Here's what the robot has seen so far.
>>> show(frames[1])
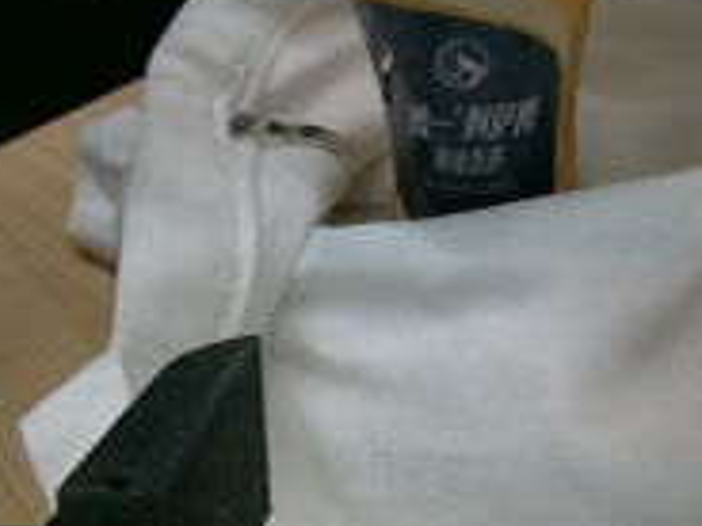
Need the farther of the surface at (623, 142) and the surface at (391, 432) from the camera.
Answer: The surface at (623, 142)
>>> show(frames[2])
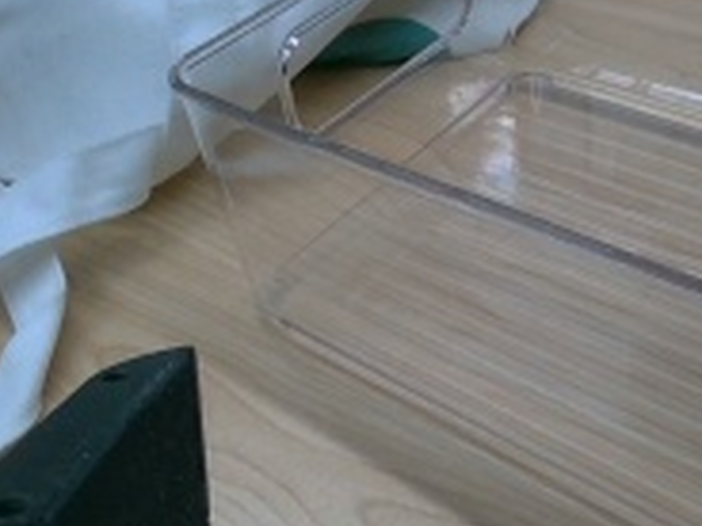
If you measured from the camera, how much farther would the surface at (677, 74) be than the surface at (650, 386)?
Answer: 4.2in
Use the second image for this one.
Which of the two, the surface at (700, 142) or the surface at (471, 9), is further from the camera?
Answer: The surface at (471, 9)
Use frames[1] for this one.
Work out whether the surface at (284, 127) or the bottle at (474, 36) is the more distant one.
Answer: The surface at (284, 127)
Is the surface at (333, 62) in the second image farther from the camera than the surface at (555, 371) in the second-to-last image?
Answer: Yes
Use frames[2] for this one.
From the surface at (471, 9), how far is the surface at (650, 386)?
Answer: 7.4in
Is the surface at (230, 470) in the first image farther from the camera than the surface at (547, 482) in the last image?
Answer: No
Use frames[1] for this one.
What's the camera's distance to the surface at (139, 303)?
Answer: 7.7in
